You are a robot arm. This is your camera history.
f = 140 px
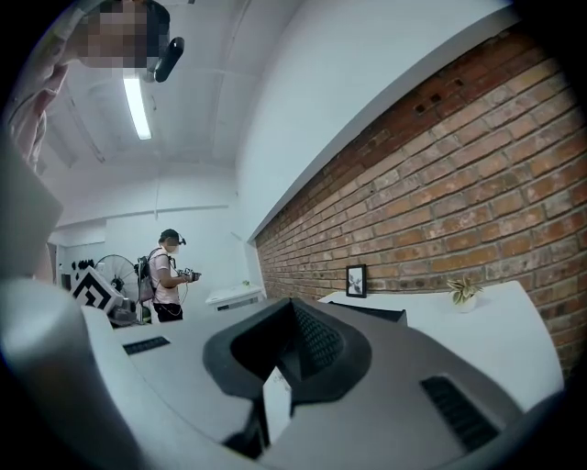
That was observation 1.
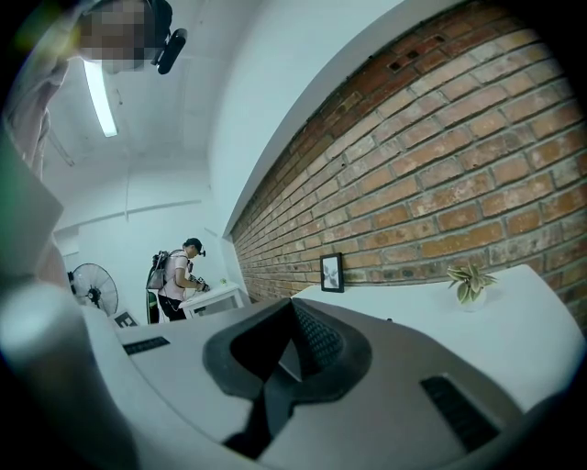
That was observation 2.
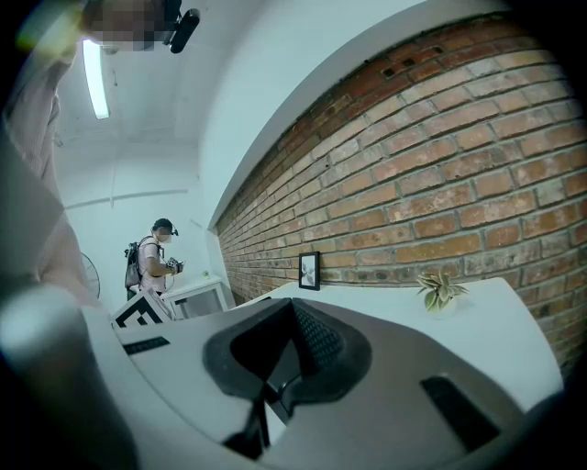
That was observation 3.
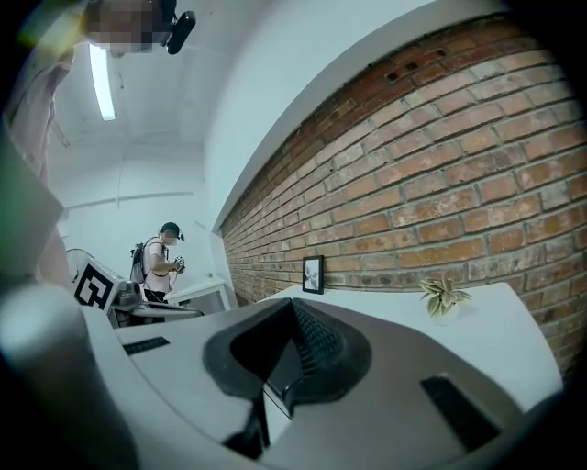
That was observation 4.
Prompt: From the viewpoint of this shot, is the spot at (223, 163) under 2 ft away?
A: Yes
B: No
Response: B

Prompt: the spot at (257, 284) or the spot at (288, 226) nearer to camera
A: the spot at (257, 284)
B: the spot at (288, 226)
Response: B

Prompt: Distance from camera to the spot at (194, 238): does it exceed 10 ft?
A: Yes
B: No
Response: B

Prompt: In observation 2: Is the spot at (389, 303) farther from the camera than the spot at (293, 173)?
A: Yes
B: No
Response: B

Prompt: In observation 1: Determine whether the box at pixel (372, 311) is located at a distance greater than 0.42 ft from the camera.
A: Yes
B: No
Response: A

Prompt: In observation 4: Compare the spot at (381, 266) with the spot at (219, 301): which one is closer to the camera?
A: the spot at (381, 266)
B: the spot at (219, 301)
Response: A

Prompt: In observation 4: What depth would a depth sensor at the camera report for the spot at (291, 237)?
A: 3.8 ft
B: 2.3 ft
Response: B

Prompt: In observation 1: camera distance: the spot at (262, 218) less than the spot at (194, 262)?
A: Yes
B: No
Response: A

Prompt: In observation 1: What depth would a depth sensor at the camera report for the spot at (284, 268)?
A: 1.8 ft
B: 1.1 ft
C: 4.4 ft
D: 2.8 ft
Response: C

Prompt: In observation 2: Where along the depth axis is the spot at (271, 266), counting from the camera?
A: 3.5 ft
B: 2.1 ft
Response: A

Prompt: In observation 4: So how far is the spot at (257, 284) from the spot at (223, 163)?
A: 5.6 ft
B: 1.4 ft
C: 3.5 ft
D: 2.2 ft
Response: C

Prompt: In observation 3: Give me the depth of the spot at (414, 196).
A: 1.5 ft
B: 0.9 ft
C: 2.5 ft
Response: B

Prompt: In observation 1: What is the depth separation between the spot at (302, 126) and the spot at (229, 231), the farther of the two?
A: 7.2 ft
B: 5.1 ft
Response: B

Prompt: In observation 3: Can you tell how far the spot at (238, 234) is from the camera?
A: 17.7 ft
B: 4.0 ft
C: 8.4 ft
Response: B

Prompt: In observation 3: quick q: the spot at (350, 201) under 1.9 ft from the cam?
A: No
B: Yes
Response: B

